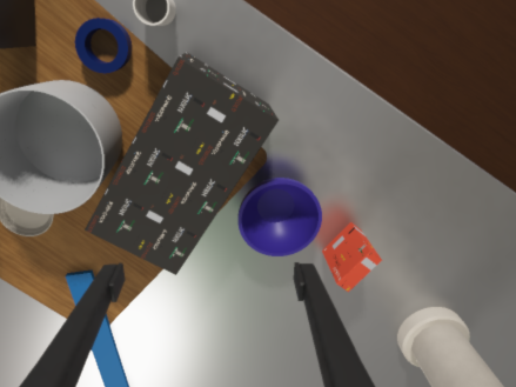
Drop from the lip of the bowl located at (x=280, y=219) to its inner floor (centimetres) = 3.7
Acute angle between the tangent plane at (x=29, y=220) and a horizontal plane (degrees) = 0
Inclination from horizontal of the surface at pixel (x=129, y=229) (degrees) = 0
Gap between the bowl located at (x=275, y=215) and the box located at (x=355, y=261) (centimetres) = 4.1
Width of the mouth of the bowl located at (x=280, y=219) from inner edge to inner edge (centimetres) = 8.4
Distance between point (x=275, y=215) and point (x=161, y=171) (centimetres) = 16.5
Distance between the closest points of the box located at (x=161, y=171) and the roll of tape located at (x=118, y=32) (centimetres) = 4.6
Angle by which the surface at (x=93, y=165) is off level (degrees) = 0
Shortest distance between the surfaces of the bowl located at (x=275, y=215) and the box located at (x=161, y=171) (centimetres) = 2.6
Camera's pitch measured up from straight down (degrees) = 23
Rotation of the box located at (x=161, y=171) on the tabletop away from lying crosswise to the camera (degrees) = 57
